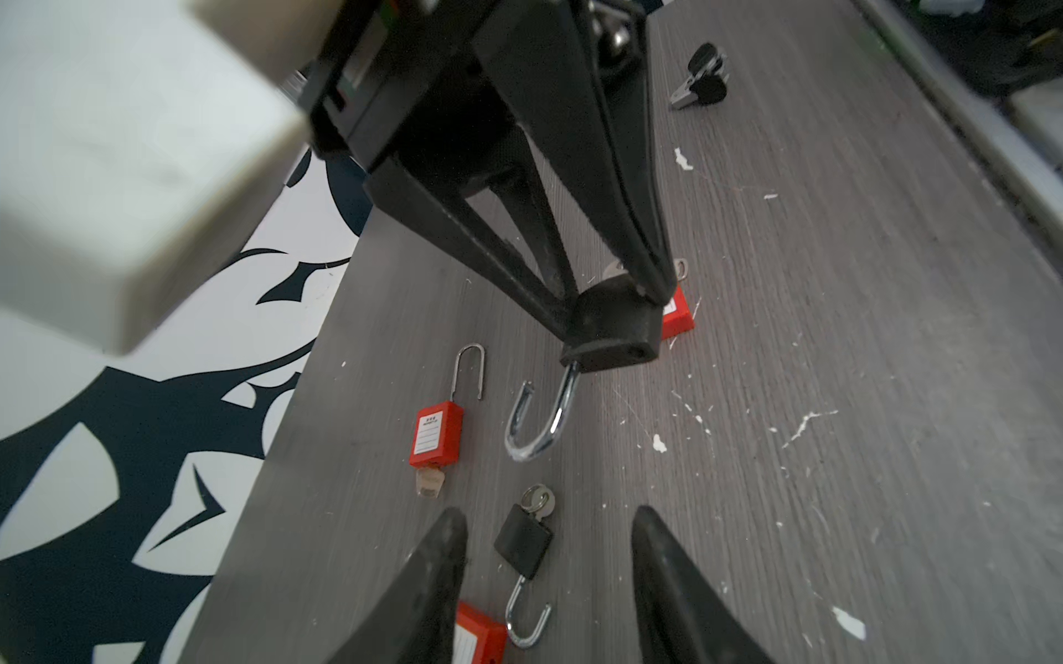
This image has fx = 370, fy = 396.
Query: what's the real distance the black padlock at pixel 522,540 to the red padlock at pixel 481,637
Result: Roughly 5.1 centimetres.
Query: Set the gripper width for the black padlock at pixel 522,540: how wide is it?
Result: Roughly 3.2 centimetres.
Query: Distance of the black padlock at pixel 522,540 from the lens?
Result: Roughly 23.7 centimetres.
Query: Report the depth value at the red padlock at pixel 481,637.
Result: Roughly 21.5 centimetres.
